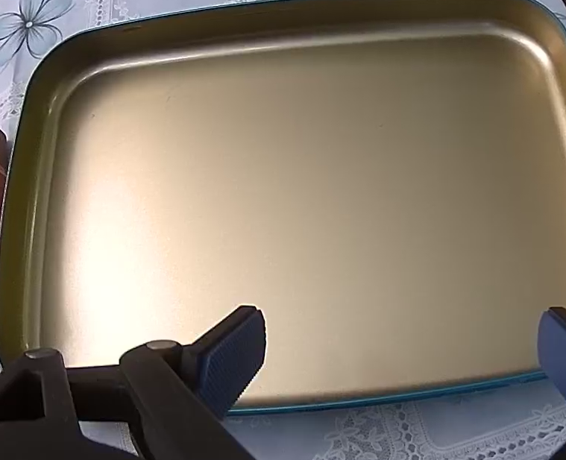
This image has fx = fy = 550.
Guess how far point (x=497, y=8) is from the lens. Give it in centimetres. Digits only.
28.5

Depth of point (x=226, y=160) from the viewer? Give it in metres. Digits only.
0.300

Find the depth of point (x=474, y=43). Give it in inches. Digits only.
11.8

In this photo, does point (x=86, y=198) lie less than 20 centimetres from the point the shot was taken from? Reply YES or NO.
NO

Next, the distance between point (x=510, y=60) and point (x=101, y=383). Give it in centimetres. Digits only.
28.6

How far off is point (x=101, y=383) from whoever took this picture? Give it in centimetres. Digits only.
9.3

